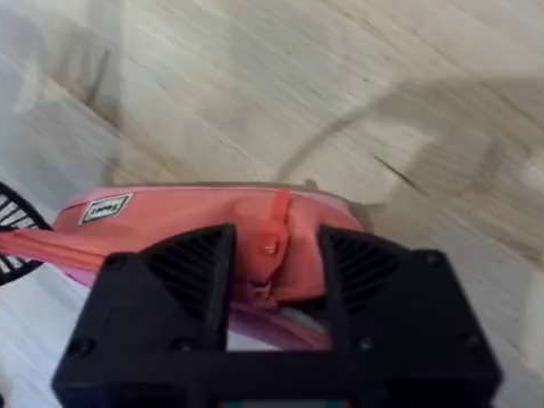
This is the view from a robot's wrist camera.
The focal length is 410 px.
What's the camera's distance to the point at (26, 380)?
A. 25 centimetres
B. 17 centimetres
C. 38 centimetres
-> C.
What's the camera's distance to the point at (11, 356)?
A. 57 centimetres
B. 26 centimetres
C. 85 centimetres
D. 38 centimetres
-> D.
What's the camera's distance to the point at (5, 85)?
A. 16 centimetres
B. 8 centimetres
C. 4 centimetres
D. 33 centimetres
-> D.
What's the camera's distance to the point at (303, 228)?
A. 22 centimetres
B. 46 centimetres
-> A.
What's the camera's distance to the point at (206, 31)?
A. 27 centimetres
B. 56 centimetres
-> A.
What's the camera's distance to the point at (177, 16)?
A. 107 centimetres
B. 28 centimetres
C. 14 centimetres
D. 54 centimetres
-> B.
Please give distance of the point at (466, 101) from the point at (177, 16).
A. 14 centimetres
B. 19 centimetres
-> B.
